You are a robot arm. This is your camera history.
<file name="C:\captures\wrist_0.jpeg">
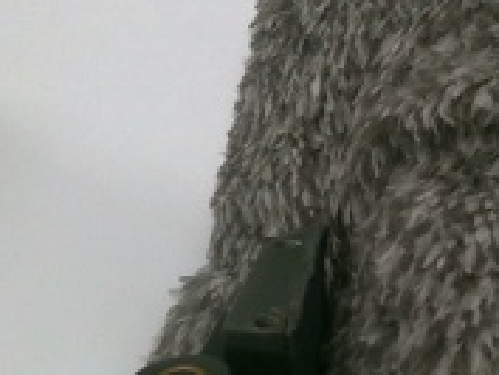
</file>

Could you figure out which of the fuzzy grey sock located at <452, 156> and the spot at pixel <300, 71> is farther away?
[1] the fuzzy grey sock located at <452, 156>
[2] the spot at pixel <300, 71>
[2] the spot at pixel <300, 71>
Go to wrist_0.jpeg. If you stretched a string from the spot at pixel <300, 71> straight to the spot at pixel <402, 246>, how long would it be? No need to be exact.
0.04 metres
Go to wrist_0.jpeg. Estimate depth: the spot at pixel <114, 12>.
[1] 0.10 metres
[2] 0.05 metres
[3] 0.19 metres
[3] 0.19 metres
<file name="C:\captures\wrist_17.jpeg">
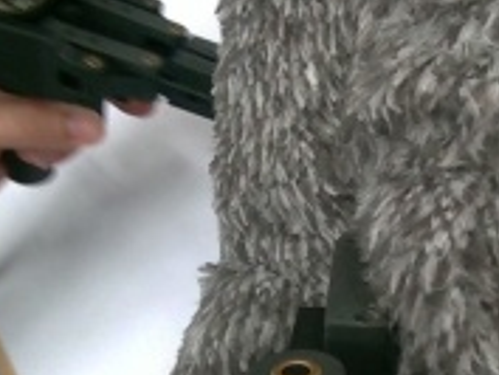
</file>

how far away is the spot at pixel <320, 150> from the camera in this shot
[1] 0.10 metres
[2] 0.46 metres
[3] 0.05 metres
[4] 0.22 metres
[1] 0.10 metres
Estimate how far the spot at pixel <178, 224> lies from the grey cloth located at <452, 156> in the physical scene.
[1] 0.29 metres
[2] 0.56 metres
[1] 0.29 metres
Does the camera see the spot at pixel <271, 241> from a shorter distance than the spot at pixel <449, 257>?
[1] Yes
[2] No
[2] No
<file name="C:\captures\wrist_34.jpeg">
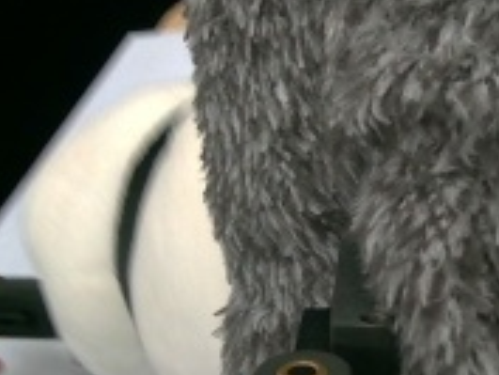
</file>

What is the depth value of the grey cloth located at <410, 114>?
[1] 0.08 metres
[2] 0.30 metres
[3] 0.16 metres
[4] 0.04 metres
[1] 0.08 metres
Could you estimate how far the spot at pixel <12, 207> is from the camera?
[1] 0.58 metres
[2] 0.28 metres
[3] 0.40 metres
[1] 0.58 metres
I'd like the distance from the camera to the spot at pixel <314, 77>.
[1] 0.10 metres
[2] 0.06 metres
[1] 0.10 metres
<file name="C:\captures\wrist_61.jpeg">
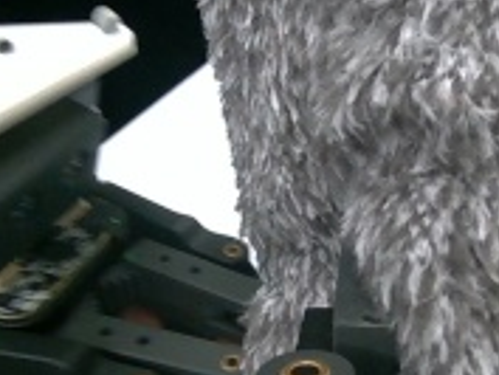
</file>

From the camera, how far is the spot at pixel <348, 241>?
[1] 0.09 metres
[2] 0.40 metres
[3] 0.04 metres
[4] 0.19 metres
[1] 0.09 metres
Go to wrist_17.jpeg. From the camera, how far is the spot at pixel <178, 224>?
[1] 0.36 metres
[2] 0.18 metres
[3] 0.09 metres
[1] 0.36 metres
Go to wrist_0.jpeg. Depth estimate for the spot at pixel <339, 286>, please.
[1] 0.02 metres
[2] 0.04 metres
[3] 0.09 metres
[3] 0.09 metres
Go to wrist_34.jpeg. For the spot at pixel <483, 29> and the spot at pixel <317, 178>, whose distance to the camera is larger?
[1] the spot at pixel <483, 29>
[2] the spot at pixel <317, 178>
[2] the spot at pixel <317, 178>
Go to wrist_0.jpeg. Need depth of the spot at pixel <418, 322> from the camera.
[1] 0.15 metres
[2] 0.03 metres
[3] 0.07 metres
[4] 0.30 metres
[3] 0.07 metres
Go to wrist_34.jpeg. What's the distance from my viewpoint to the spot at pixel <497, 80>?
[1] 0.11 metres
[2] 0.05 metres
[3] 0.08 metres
[3] 0.08 metres
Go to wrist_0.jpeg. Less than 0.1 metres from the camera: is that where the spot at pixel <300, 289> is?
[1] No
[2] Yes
[2] Yes
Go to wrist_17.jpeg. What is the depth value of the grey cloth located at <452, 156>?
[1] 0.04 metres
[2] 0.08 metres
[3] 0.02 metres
[2] 0.08 metres
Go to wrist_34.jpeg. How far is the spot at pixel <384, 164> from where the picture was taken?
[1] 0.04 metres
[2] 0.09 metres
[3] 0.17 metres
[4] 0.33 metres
[2] 0.09 metres
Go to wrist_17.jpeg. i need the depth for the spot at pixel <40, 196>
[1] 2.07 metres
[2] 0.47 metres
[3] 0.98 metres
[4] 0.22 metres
[2] 0.47 metres
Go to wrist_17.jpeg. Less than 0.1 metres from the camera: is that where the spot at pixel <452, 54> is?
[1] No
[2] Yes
[2] Yes
